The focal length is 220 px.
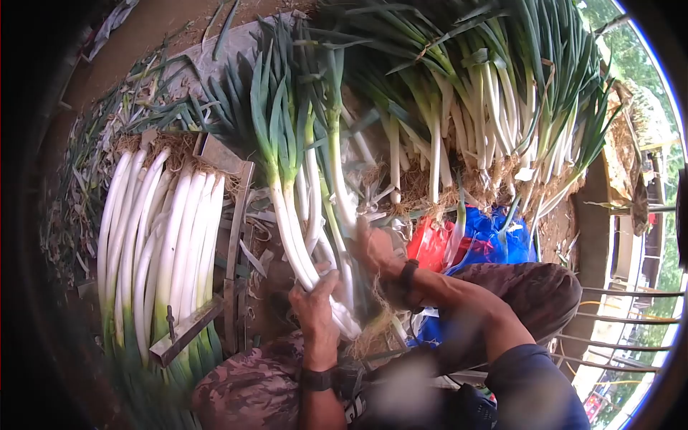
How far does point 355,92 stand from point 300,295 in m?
0.637

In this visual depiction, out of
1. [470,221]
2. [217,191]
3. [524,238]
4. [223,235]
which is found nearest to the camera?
[217,191]

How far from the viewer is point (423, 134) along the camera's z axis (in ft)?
1.934

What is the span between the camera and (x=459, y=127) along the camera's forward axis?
20.86 inches

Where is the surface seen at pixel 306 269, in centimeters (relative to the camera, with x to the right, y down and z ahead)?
(-8.5, 8.2, 33.9)

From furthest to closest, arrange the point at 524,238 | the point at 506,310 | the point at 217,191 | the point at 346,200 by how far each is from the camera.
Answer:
the point at 524,238, the point at 346,200, the point at 217,191, the point at 506,310

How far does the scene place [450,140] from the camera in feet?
1.866

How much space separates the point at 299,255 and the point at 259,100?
19.15 inches

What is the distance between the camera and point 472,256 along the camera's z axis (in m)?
0.660

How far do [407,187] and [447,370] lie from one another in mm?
517

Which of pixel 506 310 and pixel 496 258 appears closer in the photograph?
pixel 506 310

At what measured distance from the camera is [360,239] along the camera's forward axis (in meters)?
0.449

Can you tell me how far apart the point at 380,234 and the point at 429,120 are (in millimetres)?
360

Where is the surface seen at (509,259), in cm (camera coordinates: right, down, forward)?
(51.2, 14.0, 61.8)

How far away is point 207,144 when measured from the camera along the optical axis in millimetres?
263

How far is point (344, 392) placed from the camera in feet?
0.860

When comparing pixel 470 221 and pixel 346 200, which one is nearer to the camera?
pixel 346 200

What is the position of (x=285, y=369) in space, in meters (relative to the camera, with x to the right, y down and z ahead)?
(-0.120, 0.243, 0.280)

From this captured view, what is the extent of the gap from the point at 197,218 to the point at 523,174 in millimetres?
815

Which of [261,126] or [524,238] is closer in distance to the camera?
[261,126]

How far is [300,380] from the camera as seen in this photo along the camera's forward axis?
0.270 m

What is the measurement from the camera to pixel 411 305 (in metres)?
0.565

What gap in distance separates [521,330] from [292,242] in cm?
40.3
